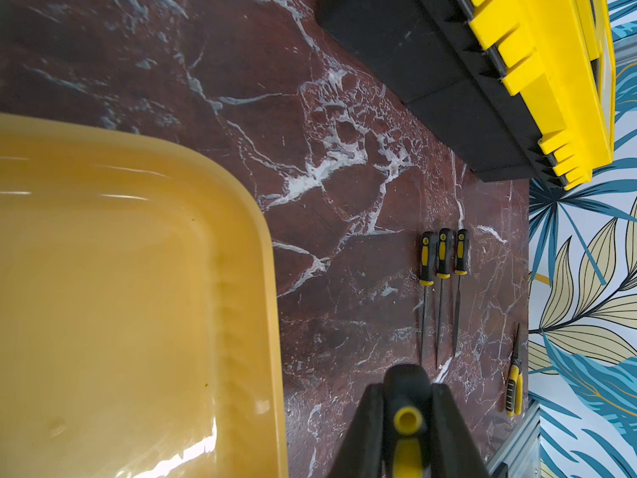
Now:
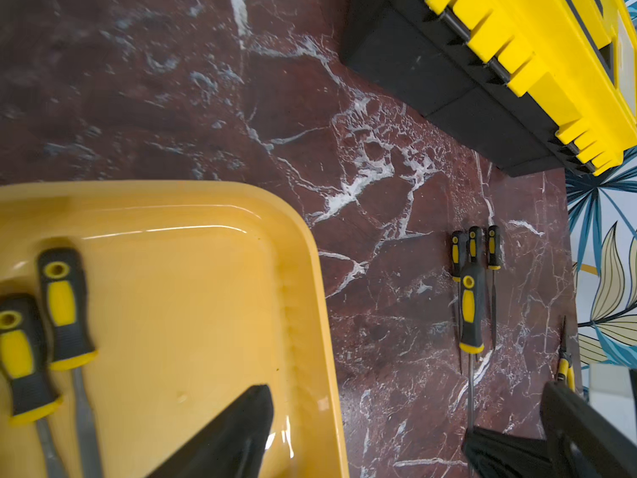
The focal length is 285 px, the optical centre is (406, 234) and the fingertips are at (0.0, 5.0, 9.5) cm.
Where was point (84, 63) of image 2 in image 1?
out of view
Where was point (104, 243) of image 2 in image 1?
out of view
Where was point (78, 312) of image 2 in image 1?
out of view
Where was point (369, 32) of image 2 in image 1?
out of view
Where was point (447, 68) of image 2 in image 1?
[439, 51]
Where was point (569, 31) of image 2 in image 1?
[573, 32]
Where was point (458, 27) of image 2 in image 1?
[462, 0]
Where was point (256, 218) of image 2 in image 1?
[191, 193]
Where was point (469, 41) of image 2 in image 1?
[471, 20]
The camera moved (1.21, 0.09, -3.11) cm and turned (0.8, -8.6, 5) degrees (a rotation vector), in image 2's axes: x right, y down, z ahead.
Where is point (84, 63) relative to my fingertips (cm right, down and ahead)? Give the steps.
Match in image 1: out of view, so can't triangulate
Depth ≈ 17.5 cm
Right of the camera ≈ -19.8 cm
Down from the camera ≈ -9.9 cm
From the fingertips = (right, down, depth) - fingertips = (-19.8, -9.9, 17.5) - (0.0, 5.0, 9.5) = (-19.8, -14.9, 8.0) cm
Between the fingers? no
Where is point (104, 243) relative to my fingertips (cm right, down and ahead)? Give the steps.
Match in image 1: out of view, so can't triangulate
Depth ≈ 17.2 cm
Right of the camera = (x - centre x) · depth / focal length = (104 - 406) · 17.2 / 285 = -18.2 cm
Down from the camera = (y - centre y) · depth / focal length = (243 - 234) · 17.2 / 285 = 0.5 cm
From the fingertips = (right, down, depth) - fingertips = (-18.2, 0.5, 17.2) - (0.0, 5.0, 9.5) = (-18.2, -4.5, 7.7) cm
Between the fingers? no
